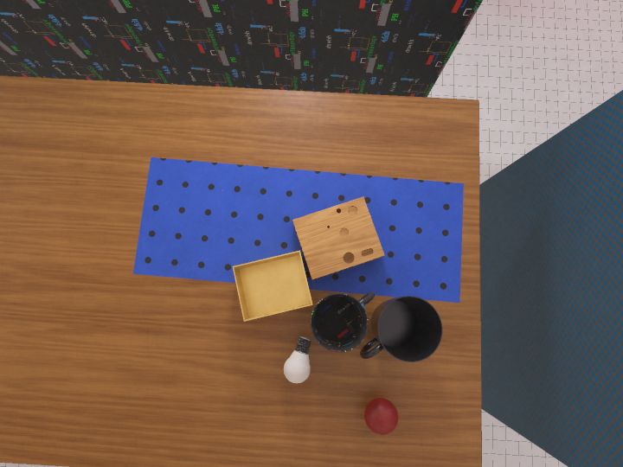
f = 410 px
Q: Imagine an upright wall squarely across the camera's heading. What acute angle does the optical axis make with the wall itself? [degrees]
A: About 9°
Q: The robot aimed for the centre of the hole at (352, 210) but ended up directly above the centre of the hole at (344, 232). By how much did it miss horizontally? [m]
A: About 0.04 m
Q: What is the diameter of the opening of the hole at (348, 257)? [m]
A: About 0.02 m
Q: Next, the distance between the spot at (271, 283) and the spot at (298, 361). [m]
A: About 0.14 m
